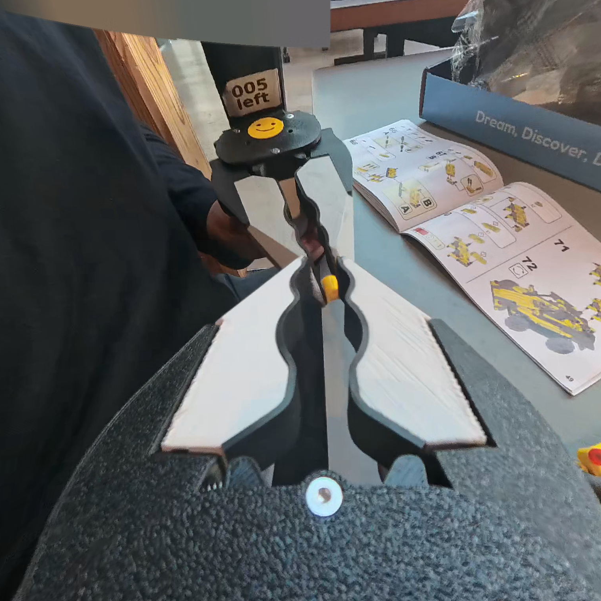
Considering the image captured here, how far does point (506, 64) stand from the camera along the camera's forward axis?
32.5 centimetres

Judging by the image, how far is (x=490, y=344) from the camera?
21.8 cm

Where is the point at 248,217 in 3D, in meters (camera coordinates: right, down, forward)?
(-0.029, -0.048, 0.184)

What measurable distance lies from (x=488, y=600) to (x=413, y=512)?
1.3cm

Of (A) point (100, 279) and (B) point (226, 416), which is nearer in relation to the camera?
(B) point (226, 416)

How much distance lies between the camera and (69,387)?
7.42 inches

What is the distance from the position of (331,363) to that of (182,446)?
0.173 meters

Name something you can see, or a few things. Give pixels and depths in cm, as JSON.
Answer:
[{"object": "blue box", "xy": [562, 143], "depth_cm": 28.7}, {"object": "open instruction booklet", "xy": [522, 262], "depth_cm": 24.6}]

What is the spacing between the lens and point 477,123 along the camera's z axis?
0.348 metres

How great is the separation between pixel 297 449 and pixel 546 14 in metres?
0.453

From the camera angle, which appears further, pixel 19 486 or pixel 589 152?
pixel 589 152

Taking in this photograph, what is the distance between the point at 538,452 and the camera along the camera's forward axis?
0.059 meters

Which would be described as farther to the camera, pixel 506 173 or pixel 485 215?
pixel 506 173

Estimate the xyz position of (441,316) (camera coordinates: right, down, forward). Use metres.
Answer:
(0.110, 0.012, 0.238)

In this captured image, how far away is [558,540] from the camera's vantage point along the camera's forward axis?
0.048 m

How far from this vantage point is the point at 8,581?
164mm

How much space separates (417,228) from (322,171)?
13.1cm

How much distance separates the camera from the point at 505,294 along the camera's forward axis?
235 millimetres
